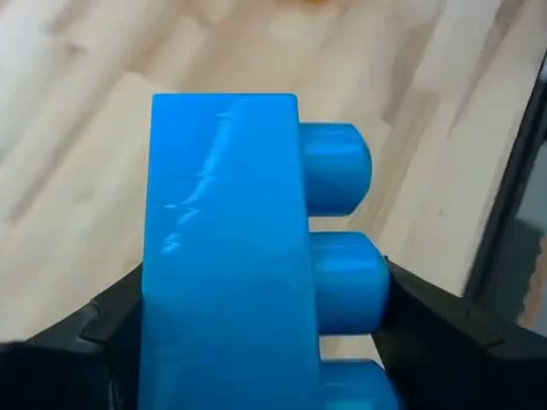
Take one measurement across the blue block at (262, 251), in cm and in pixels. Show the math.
Physical size ≈ 5.6 cm
Endpoints: (144, 251), (378, 251)
Apparent size = 378 - 144 = 234 px
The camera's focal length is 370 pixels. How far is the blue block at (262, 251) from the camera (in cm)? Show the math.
Distance from the camera = focal length × physical size / apparent size = 370 × 5.6 / 234 = 8.9 cm
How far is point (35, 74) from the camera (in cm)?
31.1
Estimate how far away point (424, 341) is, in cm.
7.5
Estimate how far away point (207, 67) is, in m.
0.317
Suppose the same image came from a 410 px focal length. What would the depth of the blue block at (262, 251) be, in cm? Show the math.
Distance from the camera = focal length × physical size / apparent size = 410 × 5.6 / 234 = 9.8 cm
